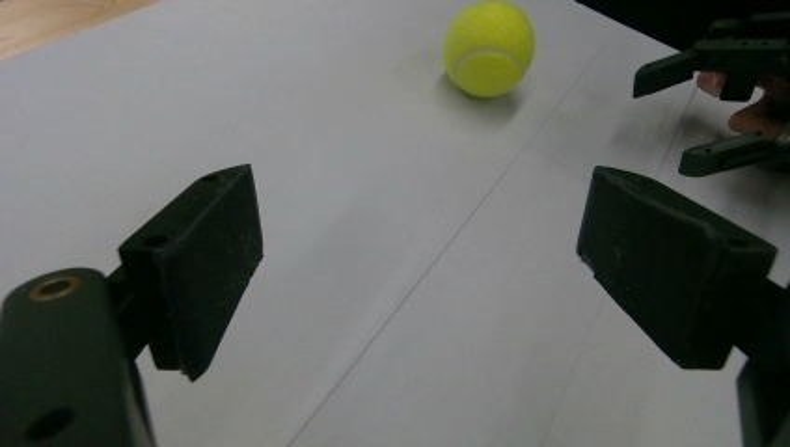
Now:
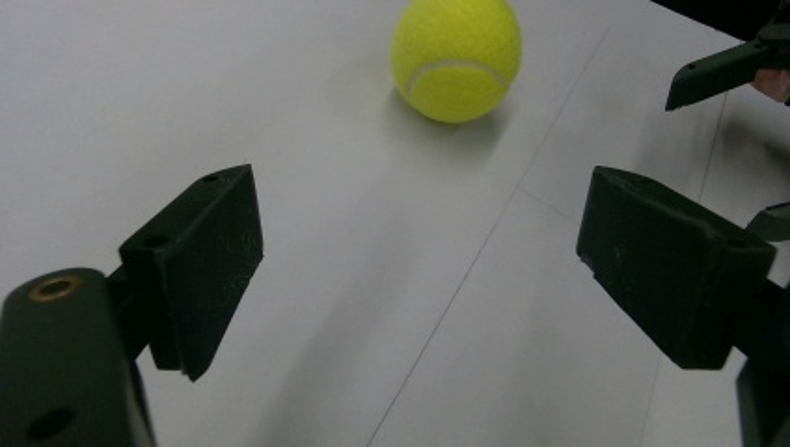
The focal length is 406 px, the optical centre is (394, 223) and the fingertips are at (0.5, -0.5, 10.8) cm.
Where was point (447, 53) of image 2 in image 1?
[485, 43]
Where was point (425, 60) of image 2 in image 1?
[469, 48]
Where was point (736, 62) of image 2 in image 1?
[677, 63]
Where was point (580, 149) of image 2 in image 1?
[575, 127]
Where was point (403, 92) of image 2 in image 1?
[451, 73]
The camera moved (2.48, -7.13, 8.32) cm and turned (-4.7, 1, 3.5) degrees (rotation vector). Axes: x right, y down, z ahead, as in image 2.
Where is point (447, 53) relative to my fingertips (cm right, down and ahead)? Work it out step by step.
Same point in image 1: (485, 43)
Lens distortion: small
Corrected for the turn = (485, 43) rotated by (4.7, -1, -3.5) degrees = (469, -3)
Disparity in y = -3 - 53 = -56 px
Pixels from centre = -3 - 223 = -226 px
Depth = (focal length * move down - pixels from centre * move ahead) / disparity = (406 * (-7.13) - (-226) * 8.32) / (-56) = (-2894.78 - (-1880.32)) / (-56) = -1014.46 / (-56) = 18.1 cm
Right of the camera = (x - centre x) * depth / focal length = (447 - 394) * 18.1 / 406 = 2.4 cm
Down from the camera = (y - centre y) * depth / focal length = (53 - 223) * 18.1 / 406 = -7.6 cm
Offset = (right, down, depth) - fingertips = (2.4, -7.6, 18.1) - (0.5, -0.5, 10.8) = (1.9, -7.1, 7.3) cm
Between the fingers? no
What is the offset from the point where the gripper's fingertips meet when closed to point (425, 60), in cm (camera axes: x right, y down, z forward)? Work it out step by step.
Same point in image 1: (469, 48)
Lens distortion: small
Corrected for the turn = (469, 48) rotated by (4.7, -1, -3.5) degrees = (452, 3)
Disparity in y = 3 - 60 = -57 px
Pixels from centre = 3 - 223 = -220 px
Depth = (focal length * move down - pixels from centre * move ahead) / disparity = (406 * (-7.13) - (-220) * 8.32) / (-57) = (-2894.78 - (-1830.4)) / (-57) = -1064.38 / (-57) = 18.7 cm
Right of the camera = (x - centre x) * depth / focal length = (425 - 394) * 18.7 / 406 = 1.4 cm
Down from the camera = (y - centre y) * depth / focal length = (60 - 223) * 18.7 / 406 = -7.5 cm
Offset = (right, down, depth) - fingertips = (1.4, -7.5, 18.7) - (0.5, -0.5, 10.8) = (0.9, -7.0, 7.9) cm
Between the fingers? no
